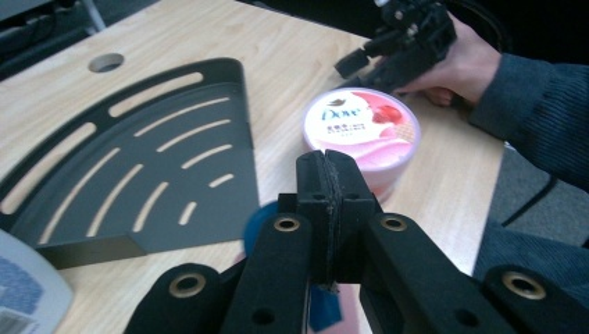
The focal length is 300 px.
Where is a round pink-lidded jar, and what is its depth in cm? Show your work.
Location: (360, 123)
Endpoints: (317, 98), (407, 161)
Apparent size = sqrt((407 - 317)^2 + (161 - 98)^2) = 110 px
True size: about 9.5 cm
Distance from the camera = focal length * true size / apparent size = 300 * 9.5 / 110 = 25.9 cm
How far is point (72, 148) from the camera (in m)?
0.32
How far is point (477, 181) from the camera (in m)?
0.30
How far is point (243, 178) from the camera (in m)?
0.30
